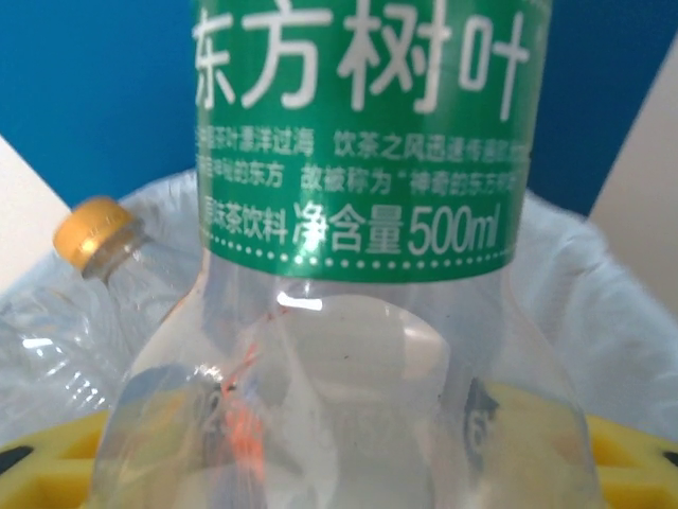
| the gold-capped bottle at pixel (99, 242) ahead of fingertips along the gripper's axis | 7.2 cm |
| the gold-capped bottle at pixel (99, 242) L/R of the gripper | left |
